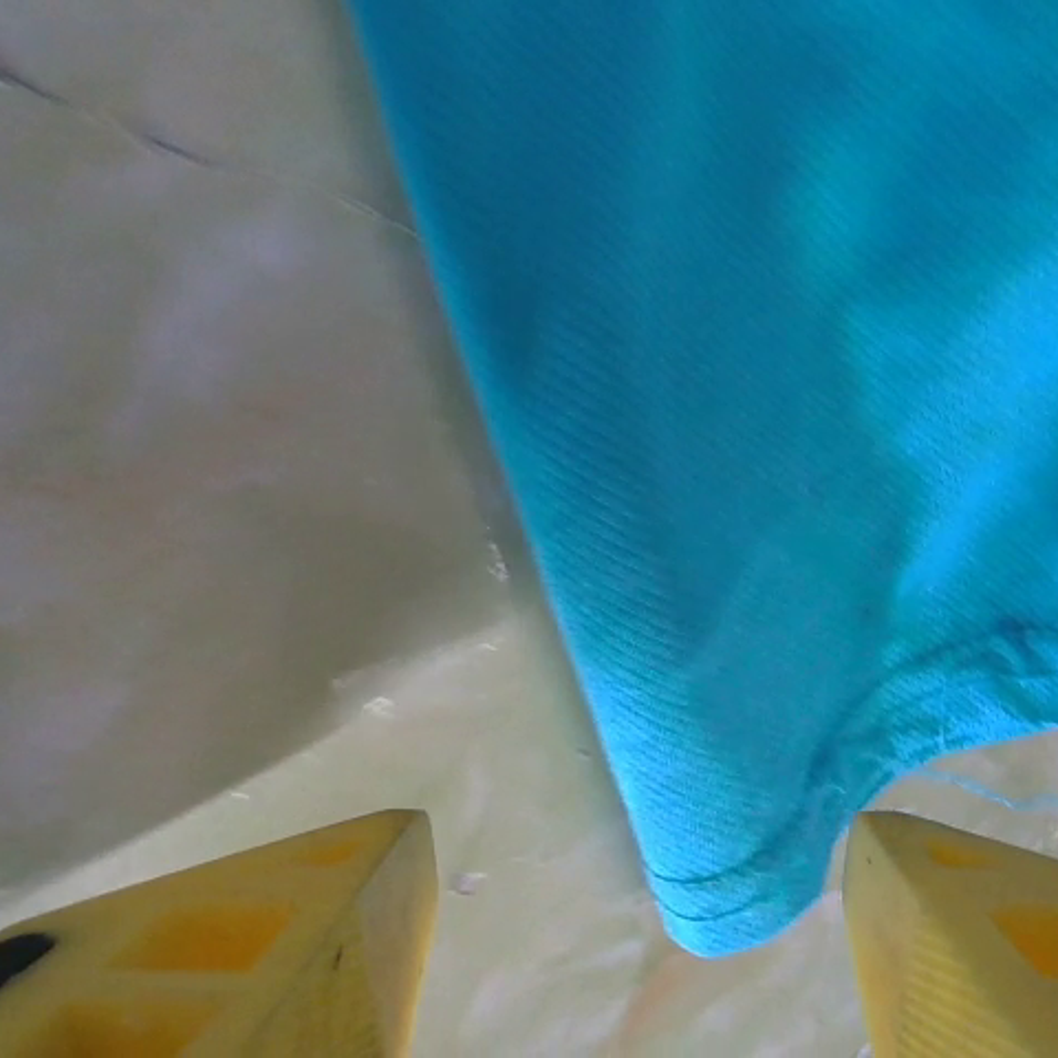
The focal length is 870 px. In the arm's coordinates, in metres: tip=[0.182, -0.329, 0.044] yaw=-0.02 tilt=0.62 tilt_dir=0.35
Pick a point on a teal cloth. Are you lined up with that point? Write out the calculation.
Teal cloth: at (889, 329)
Going straight down, the gripper lands at: (514, 686)
Error right in the image ≈ 0.057 m
Error up in the image ≈ 0.047 m
Image right, in the arm's axes = (cos(yaw), sin(yaw)) = (cos(-0.02), sin(-0.02)) = (1.000, -0.020)
Image up, in the arm's axes = (-sin(yaw), cos(yaw)) = (0.020, 1.000)
Move = error right × image right + error up × image up = 0.057 × (1.000, -0.020) + 0.047 × (0.020, 1.000) = (0.058, 0.046) m
New position = tip + move = (0.182, -0.329) + (0.058, 0.046) = (0.240, -0.283) m
Distance to move = √(0.058² + 0.046²) = 0.074 m
Lined up (within 0.02 m)? 0.074 ≥ 0.02, so no
